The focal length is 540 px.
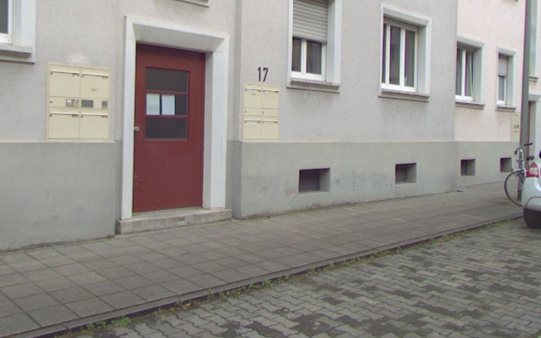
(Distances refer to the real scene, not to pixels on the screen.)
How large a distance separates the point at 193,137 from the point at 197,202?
89 cm

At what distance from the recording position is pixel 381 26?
10138 mm

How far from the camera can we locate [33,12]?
5307mm

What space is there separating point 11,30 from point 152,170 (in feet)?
8.10

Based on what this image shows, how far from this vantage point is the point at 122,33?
626 cm

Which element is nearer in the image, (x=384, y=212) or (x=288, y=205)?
(x=288, y=205)

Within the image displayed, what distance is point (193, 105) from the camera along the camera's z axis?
741 cm

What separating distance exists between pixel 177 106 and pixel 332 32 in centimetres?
292

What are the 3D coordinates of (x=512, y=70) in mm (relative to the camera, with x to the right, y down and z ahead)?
(6784, -2716, 16117)

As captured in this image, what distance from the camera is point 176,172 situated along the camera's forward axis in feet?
23.8

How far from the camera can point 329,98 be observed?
9.15 metres

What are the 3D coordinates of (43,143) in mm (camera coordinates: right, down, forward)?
(-2392, -249, 5449)

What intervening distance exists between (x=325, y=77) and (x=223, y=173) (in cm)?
286

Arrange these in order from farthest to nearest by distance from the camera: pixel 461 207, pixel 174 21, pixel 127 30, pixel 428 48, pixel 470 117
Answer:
pixel 470 117
pixel 428 48
pixel 461 207
pixel 174 21
pixel 127 30

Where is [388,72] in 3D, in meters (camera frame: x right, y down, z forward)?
(2.29, -1.83, 10.90)

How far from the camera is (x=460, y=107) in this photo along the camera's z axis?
13.6 m

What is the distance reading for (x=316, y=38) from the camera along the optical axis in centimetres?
908

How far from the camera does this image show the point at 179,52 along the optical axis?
716 cm

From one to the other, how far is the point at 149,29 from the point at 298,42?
127 inches

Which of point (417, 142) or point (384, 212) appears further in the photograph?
point (417, 142)

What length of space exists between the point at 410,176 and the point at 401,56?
2.36 meters

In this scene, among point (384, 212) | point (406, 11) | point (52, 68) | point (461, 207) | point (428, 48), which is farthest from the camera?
point (428, 48)
